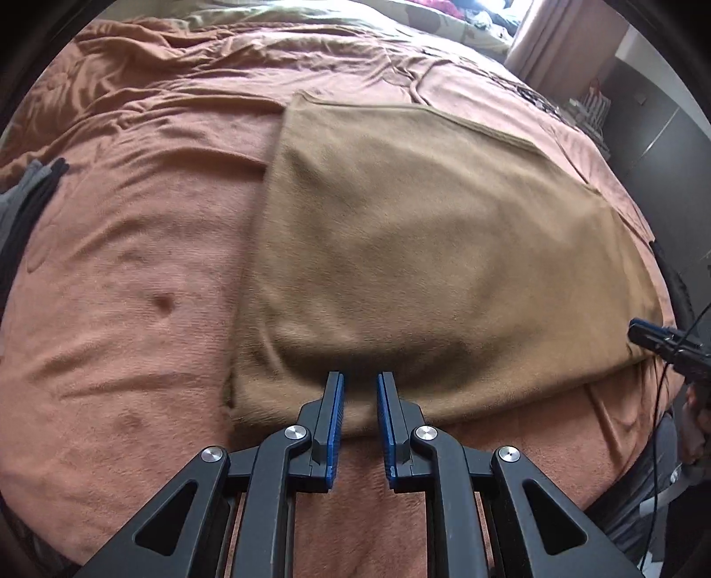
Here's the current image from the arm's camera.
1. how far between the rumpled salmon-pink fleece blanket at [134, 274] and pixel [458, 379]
19.8 cm
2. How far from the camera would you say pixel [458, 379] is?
13.2 cm
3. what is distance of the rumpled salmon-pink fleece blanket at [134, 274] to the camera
12.7 cm
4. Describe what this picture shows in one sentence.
A gripper with two dark jaws reaches over a bed where a folded brown cloth lies on a rumpled salmon-pink blanket, with part of another gripper visible at the right.
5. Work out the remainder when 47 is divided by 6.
The remainder is 5.
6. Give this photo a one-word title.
Bedding
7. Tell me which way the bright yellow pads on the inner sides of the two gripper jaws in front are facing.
The pads on those jaws are blue, not yellow, and they face each other.
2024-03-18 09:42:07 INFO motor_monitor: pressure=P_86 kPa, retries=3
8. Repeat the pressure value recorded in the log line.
The recorded pressure is P_86 kPa.
